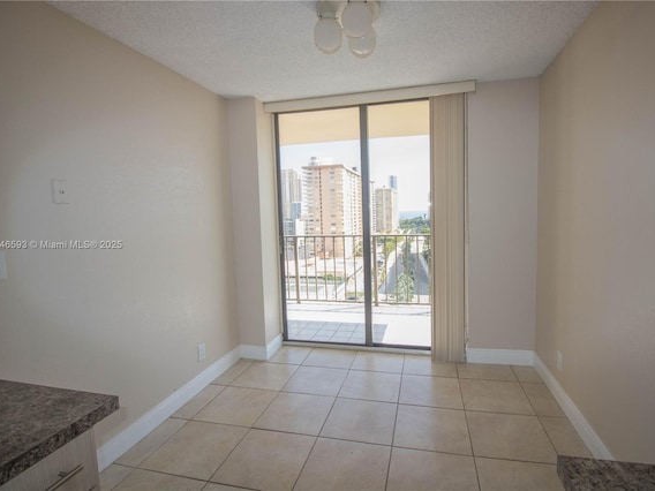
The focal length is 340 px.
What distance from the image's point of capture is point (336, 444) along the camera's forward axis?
6.32 feet

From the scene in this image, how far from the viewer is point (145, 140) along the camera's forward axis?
7.08 ft

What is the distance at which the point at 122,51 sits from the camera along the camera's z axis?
2006mm

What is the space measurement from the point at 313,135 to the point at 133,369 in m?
2.54

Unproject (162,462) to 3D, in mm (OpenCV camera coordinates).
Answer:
(-885, 1168, 1870)

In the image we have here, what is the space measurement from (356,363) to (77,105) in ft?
8.47

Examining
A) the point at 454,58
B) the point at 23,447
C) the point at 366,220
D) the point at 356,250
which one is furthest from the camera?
the point at 356,250

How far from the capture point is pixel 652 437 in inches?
50.5

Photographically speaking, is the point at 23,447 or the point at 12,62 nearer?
the point at 23,447

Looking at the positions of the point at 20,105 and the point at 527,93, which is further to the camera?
the point at 527,93

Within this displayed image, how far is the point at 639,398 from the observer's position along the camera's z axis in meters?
1.35

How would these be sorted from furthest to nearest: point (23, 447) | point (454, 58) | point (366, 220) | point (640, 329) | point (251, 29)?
point (366, 220) → point (454, 58) → point (251, 29) → point (640, 329) → point (23, 447)

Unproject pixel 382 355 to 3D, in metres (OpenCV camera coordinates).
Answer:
(0.51, 1.01, 3.09)

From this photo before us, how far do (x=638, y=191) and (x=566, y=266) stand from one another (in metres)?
0.83

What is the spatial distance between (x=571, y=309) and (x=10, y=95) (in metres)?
3.03

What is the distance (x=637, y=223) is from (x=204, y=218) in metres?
2.62

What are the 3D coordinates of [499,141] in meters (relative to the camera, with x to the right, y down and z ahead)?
(1.36, -0.82, 2.60)

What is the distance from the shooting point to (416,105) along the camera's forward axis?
295 cm

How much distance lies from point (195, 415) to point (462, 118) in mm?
2942

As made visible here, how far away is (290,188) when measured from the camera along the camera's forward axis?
132 inches

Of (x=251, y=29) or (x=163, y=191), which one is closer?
(x=251, y=29)

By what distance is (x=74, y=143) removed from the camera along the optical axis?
1.74 m

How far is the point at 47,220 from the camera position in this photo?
163cm
